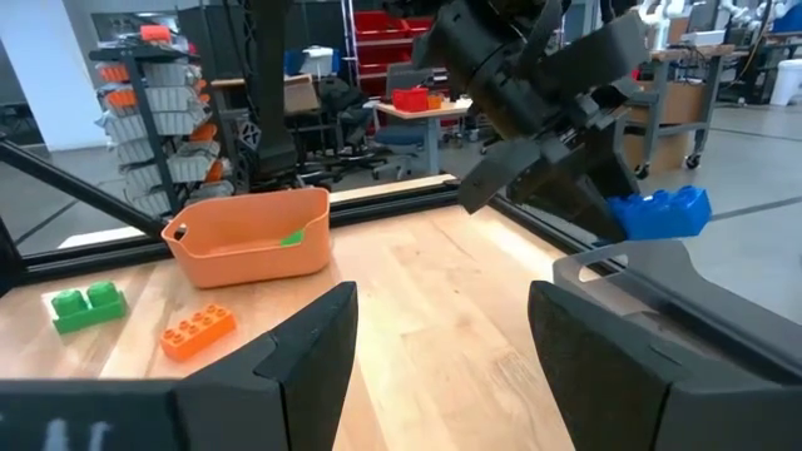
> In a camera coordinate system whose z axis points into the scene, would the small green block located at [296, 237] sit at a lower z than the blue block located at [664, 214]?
No
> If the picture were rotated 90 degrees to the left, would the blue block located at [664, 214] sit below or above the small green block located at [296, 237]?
Above
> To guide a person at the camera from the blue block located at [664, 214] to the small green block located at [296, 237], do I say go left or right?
Left
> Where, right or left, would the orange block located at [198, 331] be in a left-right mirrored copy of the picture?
Right
